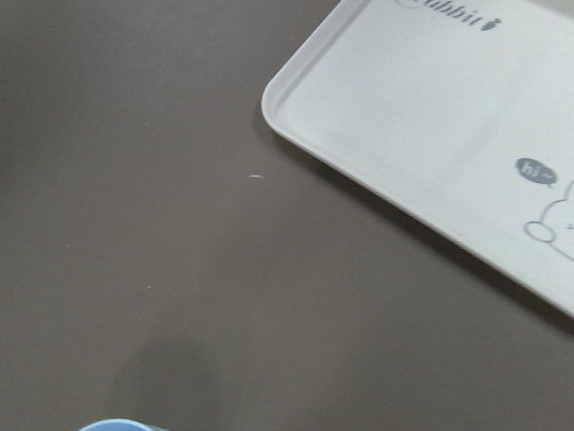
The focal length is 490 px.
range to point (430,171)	35.9 cm
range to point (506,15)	39.9 cm
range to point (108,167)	40.2 cm
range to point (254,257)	35.5 cm
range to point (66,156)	41.3 cm
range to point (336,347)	32.3 cm
